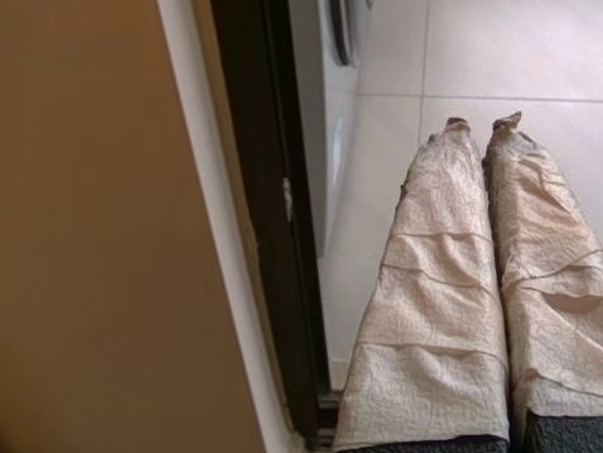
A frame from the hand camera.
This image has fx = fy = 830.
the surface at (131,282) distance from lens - 68.6 centimeters
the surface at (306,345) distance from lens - 87.6 centimeters
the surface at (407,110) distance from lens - 150.6 centimeters
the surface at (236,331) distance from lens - 71.8 centimeters
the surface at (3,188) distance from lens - 62.4 centimeters
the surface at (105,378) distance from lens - 80.2 centimeters
